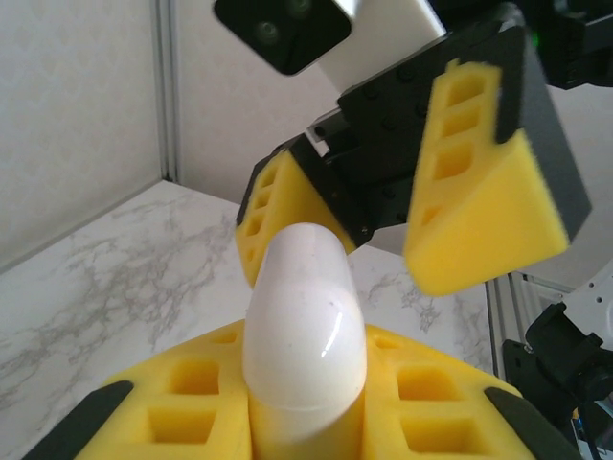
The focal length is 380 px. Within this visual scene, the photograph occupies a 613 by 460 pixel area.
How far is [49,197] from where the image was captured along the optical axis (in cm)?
61.8

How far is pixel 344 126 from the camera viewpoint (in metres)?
0.17

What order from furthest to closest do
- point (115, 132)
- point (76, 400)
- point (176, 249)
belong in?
1. point (115, 132)
2. point (176, 249)
3. point (76, 400)

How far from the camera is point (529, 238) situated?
87 mm

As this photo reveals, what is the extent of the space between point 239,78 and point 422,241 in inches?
29.35

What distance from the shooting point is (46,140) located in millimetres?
581

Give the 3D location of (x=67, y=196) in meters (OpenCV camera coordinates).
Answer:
(-0.415, -0.057, 0.654)

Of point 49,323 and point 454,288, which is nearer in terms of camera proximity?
point 454,288

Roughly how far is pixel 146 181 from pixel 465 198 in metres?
0.87

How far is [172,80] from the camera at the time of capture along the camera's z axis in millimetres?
789

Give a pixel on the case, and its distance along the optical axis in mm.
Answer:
(305,316), 59 mm

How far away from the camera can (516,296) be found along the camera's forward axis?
68.1cm

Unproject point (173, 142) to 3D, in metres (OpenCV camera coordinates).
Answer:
(-0.300, -0.201, 0.864)

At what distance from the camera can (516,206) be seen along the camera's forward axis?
83mm

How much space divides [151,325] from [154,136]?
1.588 ft

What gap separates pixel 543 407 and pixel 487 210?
0.50 m

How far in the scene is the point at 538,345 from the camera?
433 mm

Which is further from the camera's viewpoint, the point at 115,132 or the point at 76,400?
the point at 115,132
